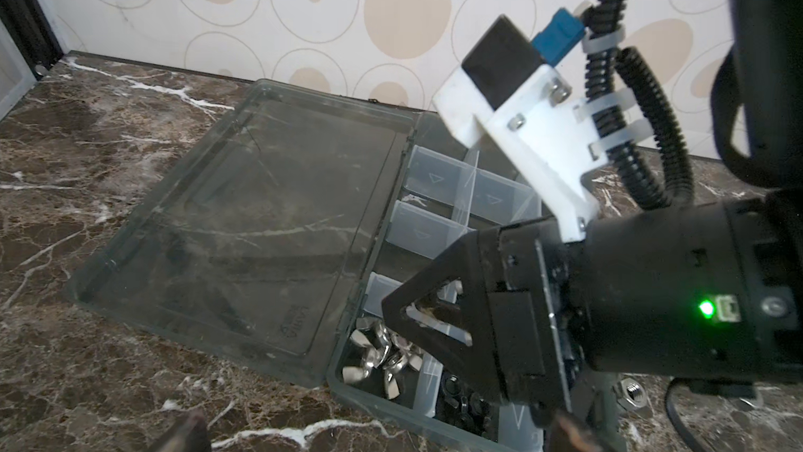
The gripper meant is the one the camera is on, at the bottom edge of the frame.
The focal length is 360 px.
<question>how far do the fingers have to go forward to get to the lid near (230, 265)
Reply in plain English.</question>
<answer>197 mm forward.</answer>
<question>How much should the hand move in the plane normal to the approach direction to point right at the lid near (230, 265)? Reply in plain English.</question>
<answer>It's 125 mm to the left and 74 mm down in the gripper's frame.</answer>
